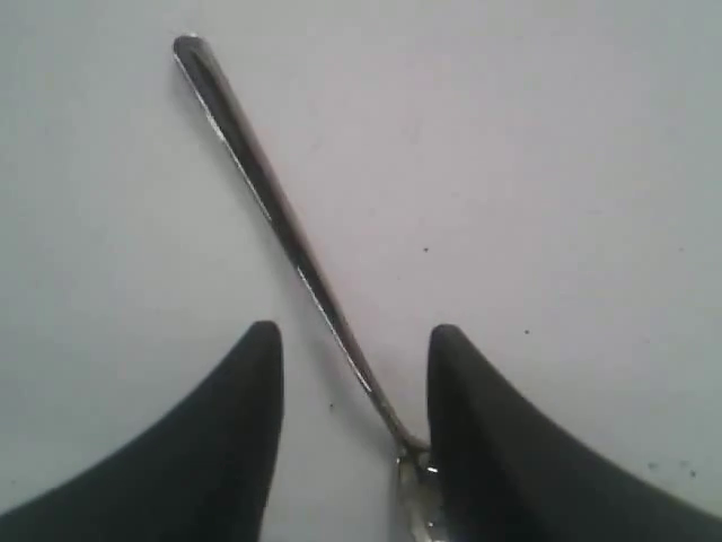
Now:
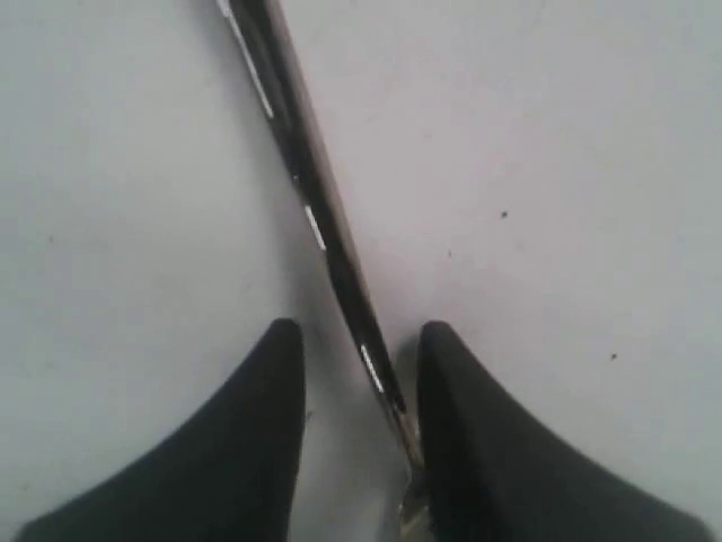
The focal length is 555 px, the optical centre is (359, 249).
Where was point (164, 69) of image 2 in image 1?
[214, 222]
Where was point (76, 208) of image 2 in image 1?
[174, 312]
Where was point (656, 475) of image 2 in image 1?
[606, 433]
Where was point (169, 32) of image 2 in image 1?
[215, 202]
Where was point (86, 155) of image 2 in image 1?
[177, 280]
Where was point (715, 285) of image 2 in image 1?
[595, 284]
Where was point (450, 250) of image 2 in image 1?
[408, 294]
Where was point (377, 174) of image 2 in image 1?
[350, 256]
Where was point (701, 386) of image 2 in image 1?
[614, 359]
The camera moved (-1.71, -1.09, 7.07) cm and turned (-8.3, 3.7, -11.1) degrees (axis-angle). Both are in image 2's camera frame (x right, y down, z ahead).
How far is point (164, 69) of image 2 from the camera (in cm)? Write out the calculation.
Match in image 1: (214, 222)
Lens distortion: small
Without the rotation = (214, 222) rotated by (8.3, -3.7, 11.1) degrees = (188, 107)
Disparity in y = 107 - 69 = 38 px
Pixels from centre = 107 - 249 = -142 px
Depth = (focal length · move down - pixels from centre · move ahead) / disparity = (555 · (-1.09) - (-142) · 7.07) / 38 = (-604.95 - (-1003.94)) / 38 = 398.99 / 38 = 10.5 cm
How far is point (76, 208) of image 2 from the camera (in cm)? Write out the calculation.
Match in image 1: (174, 312)
Lens distortion: small
Without the rotation = (174, 312) rotated by (8.3, -3.7, 11.1) degrees = (133, 191)
Disparity in x = 133 - 76 = 57 px
Pixels from centre = 133 - 359 = -226 px
Depth = (focal length · move right - pixels from centre · move ahead) / disparity = (555 · (-1.71) - (-226) · 7.07) / 57 = (-949.05 - (-1597.82)) / 57 = 648.77 / 57 = 11.4 cm
